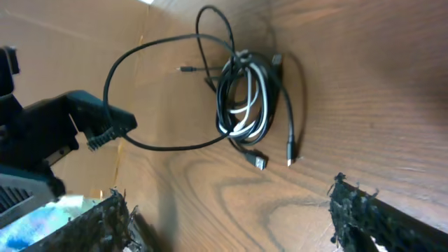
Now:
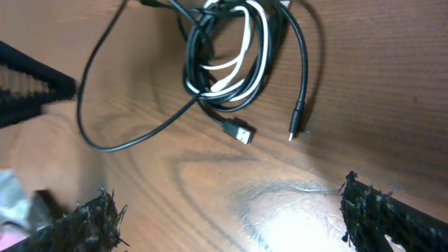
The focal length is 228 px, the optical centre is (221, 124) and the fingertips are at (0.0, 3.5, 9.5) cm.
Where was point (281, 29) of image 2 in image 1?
[277, 78]
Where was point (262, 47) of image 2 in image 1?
[262, 95]
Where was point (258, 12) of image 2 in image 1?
[257, 71]
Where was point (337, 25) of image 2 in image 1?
[314, 71]
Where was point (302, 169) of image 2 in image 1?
[301, 186]
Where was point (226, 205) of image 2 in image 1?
[254, 218]
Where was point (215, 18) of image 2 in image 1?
[230, 77]
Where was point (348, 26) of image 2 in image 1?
[321, 71]
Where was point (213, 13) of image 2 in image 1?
[228, 74]
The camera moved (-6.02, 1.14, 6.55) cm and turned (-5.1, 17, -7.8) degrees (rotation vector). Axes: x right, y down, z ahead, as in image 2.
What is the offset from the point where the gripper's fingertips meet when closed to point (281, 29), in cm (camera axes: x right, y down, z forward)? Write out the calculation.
Same point in image 1: (277, 78)
Lens distortion: small
Corrected for the turn = (277, 78) rotated by (5.1, -17, 7.8) degrees = (216, 62)
Parallax in x = 216 - 281 = -65 px
Pixels from centre = 216 - 221 = -5 px
Depth = (focal length · move right - pixels from centre · move ahead) / parallax = (228 · (-6.02) - (-5) · 6.55) / (-65) = (-1372.56 - (-32.75)) / (-65) = -1339.81 / (-65) = 20.6 cm
Right of the camera = (x - centre x) · depth / focal length = (281 - 221) · 20.6 / 228 = 5.4 cm
Down from the camera = (y - centre y) · depth / focal length = (29 - 124) · 20.6 / 228 = -8.6 cm
Offset = (right, down, depth) - fingertips = (5.4, -8.6, 20.6) - (0.0, 3.5, 9.5) = (5.4, -12.1, 11.1) cm
If I closed now, would that point be between the fingertips? no
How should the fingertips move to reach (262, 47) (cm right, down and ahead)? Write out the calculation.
Same point in image 1: (262, 95)
Lens distortion: small
Corrected for the turn = (262, 95) rotated by (5.1, -17, 7.8) degrees = (199, 76)
Parallax in x = 199 - 262 = -63 px
Pixels from centre = 199 - 221 = -22 px
Depth = (focal length · move right - pixels from centre · move ahead) / parallax = (228 · (-6.02) - (-22) · 6.55) / (-63) = (-1372.56 - (-144.1)) / (-63) = -1228.46 / (-63) = 19.5 cm
Right of the camera = (x - centre x) · depth / focal length = (262 - 221) · 19.5 / 228 = 3.5 cm
Down from the camera = (y - centre y) · depth / focal length = (47 - 124) · 19.5 / 228 = -6.6 cm
Offset = (right, down, depth) - fingertips = (3.5, -6.6, 19.5) - (0.0, 3.5, 9.5) = (3.5, -10.1, 10.0) cm
If I closed now, would that point be between the fingertips? no
